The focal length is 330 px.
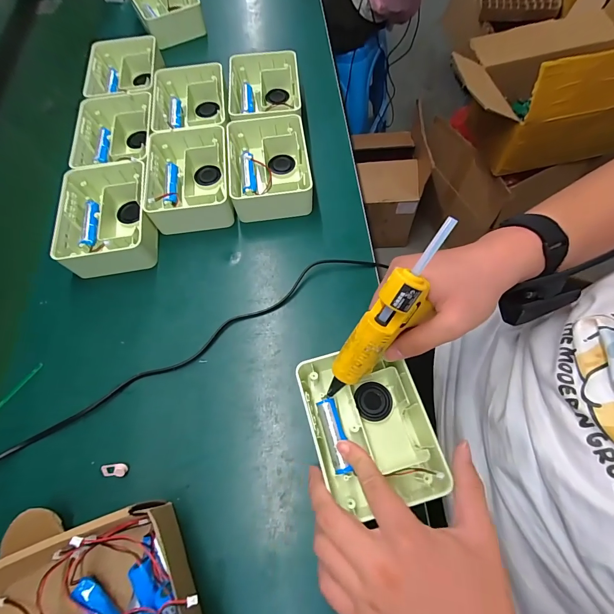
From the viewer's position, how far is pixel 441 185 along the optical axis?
1068mm

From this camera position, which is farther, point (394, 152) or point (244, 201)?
point (394, 152)

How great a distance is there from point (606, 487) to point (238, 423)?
0.319 m

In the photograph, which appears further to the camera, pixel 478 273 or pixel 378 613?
pixel 478 273

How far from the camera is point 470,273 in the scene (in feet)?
0.931

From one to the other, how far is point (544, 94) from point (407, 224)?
1.690 feet

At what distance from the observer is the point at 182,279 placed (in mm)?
426

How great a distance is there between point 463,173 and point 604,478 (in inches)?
38.28

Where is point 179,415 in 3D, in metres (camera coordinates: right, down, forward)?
(-0.135, 0.114, 0.354)

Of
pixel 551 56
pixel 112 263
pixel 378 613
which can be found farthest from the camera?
pixel 551 56

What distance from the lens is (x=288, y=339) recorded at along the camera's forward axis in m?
0.386

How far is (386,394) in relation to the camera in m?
0.348

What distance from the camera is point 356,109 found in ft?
4.137

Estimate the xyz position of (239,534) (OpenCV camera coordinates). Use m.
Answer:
(-0.063, 0.210, 0.310)

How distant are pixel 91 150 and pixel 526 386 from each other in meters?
0.640

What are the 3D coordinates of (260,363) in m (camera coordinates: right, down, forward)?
(-0.052, 0.063, 0.375)

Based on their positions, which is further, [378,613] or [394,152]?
[394,152]

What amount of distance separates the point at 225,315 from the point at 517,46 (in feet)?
3.350

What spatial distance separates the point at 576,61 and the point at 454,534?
0.873 meters

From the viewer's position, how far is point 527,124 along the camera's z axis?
754 millimetres

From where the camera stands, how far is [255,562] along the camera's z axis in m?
0.301

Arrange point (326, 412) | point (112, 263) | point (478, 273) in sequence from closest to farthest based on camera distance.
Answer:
point (478, 273) < point (326, 412) < point (112, 263)

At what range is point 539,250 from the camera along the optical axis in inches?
11.70
